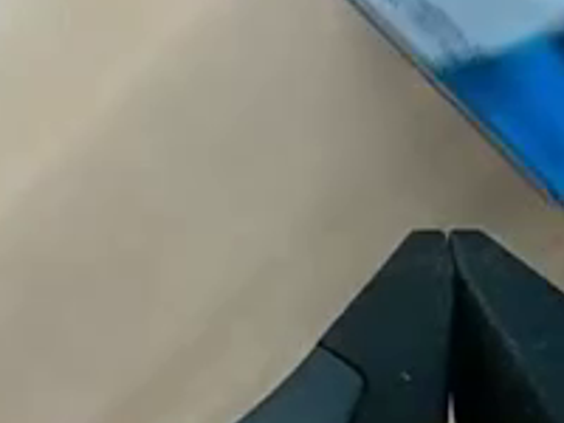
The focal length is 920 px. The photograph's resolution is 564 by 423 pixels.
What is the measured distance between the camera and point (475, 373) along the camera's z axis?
88 mm

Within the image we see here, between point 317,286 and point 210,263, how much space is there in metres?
0.021

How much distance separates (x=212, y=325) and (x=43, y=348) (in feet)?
0.117

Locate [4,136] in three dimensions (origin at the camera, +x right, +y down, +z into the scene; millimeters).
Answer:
(-56, -16, 192)

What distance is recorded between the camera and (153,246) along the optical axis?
0.177 metres

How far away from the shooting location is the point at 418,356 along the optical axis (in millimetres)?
74

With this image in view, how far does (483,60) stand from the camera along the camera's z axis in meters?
0.113

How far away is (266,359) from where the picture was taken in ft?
0.554

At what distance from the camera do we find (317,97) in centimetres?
16.7

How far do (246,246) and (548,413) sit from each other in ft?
0.353

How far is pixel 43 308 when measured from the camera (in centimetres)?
18.5

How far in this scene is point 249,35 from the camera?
0.173 metres

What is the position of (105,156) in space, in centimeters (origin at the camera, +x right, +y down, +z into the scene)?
(-3.4, -1.1, 18.3)

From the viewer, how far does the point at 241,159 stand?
0.172 m

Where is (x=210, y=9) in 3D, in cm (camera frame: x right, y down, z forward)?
(-1.4, -3.9, 17.6)
